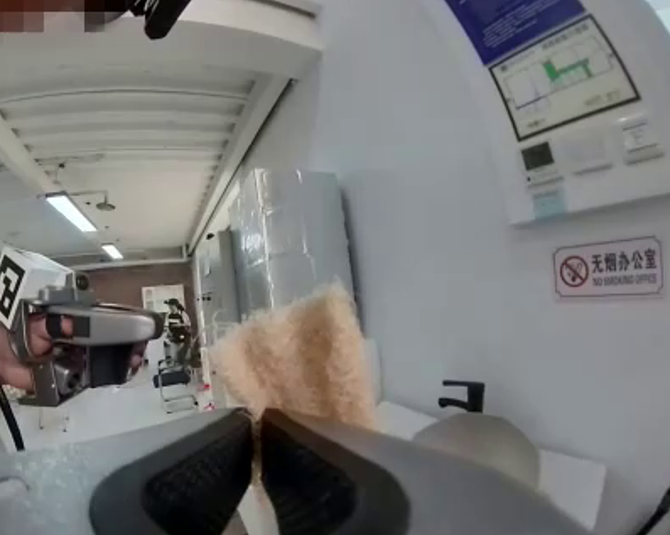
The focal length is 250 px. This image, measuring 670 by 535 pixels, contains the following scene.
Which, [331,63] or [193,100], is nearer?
[331,63]

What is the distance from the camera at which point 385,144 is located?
90.4 cm

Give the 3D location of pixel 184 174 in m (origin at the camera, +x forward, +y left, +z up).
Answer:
(2.394, 1.604, 1.070)

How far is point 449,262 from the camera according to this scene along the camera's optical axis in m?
0.76

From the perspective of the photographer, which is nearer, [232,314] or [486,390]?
[486,390]

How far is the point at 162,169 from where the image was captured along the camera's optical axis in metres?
2.16

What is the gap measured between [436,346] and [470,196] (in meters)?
0.45

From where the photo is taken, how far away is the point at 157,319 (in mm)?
185

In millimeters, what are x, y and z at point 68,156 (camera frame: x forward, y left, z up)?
(1350, 2253, 1065)

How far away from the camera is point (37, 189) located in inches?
52.98

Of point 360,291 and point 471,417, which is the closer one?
point 471,417

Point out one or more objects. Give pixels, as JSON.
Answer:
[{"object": "sink", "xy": [480, 446]}]

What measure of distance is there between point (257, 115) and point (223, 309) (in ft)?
4.46

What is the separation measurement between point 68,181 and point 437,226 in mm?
3213

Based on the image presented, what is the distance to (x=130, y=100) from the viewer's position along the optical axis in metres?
1.19

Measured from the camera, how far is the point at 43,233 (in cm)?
227.5

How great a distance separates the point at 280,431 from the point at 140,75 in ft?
6.37

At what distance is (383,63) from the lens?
0.84 meters
